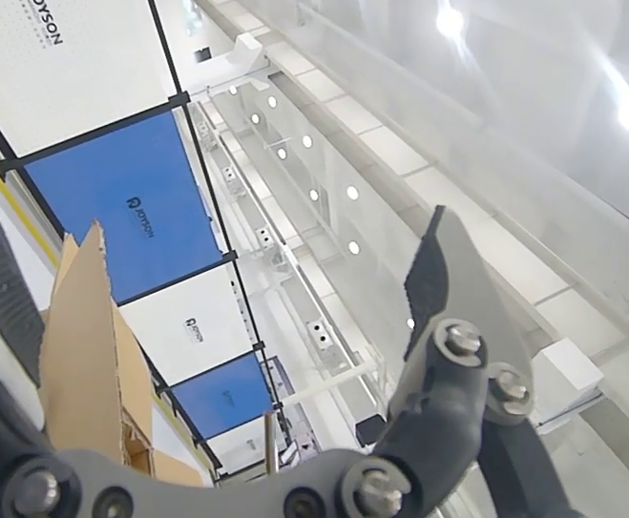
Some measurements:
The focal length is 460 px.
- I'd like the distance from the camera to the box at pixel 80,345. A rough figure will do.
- roughly 32 centimeters
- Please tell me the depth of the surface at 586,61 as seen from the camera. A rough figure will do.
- roughly 737 centimeters
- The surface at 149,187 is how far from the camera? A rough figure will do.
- roughly 281 centimeters
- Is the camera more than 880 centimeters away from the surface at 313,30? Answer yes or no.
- yes
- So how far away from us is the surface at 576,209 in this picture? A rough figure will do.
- roughly 855 centimeters
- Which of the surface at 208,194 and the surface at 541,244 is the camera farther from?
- the surface at 541,244
